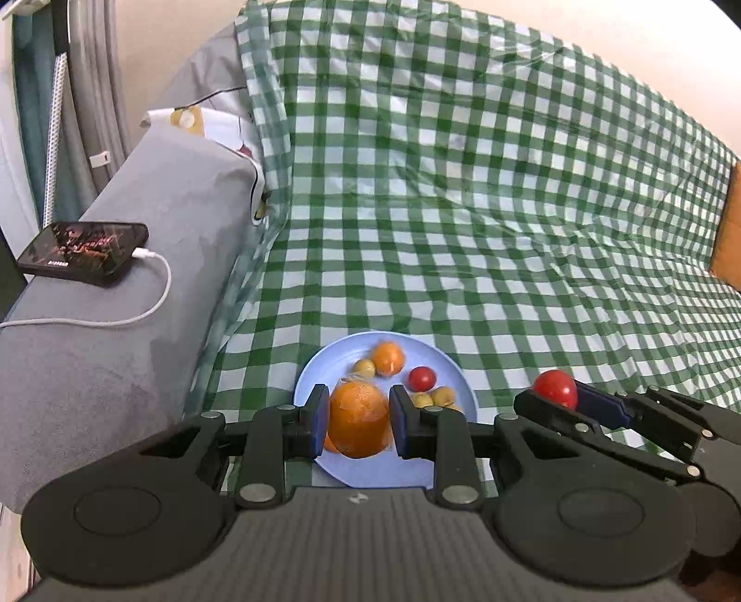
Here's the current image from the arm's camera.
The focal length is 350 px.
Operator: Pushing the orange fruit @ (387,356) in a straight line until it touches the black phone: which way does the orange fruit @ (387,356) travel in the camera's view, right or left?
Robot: left
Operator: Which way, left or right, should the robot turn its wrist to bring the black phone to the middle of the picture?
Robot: left
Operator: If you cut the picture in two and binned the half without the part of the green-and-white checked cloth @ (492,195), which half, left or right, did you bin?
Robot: left
